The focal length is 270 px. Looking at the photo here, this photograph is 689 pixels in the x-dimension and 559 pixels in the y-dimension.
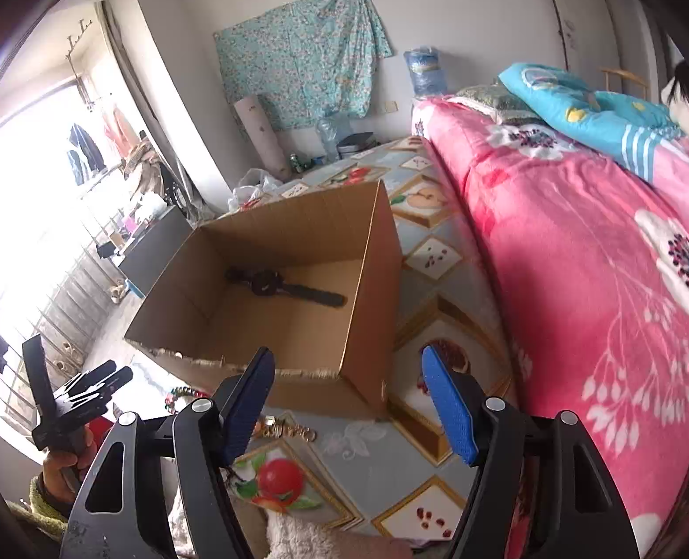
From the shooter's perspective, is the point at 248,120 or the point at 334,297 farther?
the point at 248,120

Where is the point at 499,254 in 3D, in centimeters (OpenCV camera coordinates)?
(19.7, -3.2, 30.5)

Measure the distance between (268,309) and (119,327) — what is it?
6.526 ft

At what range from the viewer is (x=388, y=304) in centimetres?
25.3

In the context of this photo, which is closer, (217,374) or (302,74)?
(217,374)

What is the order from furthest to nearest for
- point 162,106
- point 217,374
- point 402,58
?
point 402,58 > point 162,106 > point 217,374

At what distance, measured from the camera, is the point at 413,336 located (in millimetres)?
265

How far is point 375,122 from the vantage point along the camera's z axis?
1925 millimetres

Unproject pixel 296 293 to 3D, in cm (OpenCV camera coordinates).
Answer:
(-6.5, 1.8, 36.4)

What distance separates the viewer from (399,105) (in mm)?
1793

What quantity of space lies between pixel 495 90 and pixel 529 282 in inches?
25.30

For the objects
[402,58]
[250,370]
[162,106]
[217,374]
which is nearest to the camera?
[250,370]

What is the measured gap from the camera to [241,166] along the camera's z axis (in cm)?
196.3

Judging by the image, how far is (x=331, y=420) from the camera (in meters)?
0.233

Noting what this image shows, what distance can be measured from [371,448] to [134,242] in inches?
68.89

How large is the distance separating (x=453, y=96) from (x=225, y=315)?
865 millimetres

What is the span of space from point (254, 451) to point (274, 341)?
0.138 m

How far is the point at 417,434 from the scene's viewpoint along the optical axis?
7.77 inches

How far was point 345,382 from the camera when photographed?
146 millimetres

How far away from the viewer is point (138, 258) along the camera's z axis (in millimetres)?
1288

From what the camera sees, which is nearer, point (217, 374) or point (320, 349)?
point (217, 374)

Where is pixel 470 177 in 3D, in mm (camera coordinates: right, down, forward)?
(216, -177, 406)

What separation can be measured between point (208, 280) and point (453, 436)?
42.4 cm
